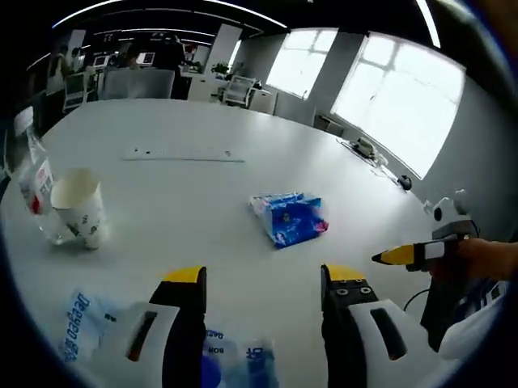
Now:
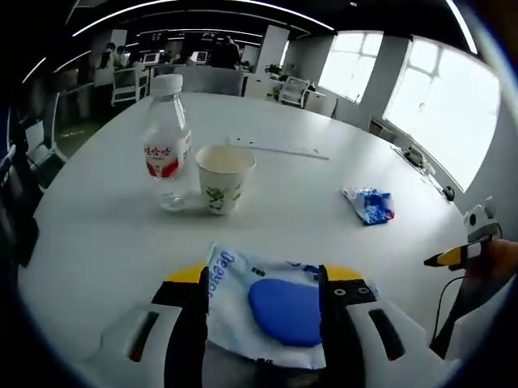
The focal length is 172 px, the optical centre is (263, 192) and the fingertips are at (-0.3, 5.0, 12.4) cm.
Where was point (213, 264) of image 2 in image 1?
[72, 307]
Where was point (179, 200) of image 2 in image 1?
[57, 233]
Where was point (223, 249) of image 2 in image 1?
[81, 291]
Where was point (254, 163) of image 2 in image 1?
[95, 191]
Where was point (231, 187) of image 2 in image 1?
[78, 222]
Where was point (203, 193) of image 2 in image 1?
[69, 227]
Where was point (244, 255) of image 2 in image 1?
[100, 298]
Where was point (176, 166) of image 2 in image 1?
[38, 203]
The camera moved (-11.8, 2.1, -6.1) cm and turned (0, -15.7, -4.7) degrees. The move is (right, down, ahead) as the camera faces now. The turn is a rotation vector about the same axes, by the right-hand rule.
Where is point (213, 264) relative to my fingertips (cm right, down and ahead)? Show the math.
Match in image 1: (72, 307)
Lens distortion: too large to triangulate
Depth ≈ 15.3 cm
Right of the camera ≈ -5.0 cm
Down from the camera ≈ 7.2 cm
From the fingertips = (right, down, depth) - fingertips = (-5.0, 7.2, 15.3) - (-0.3, 5.0, 12.4) = (-4.7, 2.2, 2.9) cm
If I closed now, would that point be between the fingertips? no
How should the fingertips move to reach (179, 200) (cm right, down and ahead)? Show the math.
Match in image 1: (57, 233)
Lens distortion: too large to triangulate
Depth ≈ 21.3 cm
Right of the camera ≈ -11.5 cm
Down from the camera ≈ 1.1 cm
From the fingertips = (right, down, depth) - fingertips = (-11.5, 1.1, 21.3) - (-0.3, 5.0, 12.4) = (-11.2, -3.9, 8.9) cm
If I closed now, would that point be between the fingertips? no
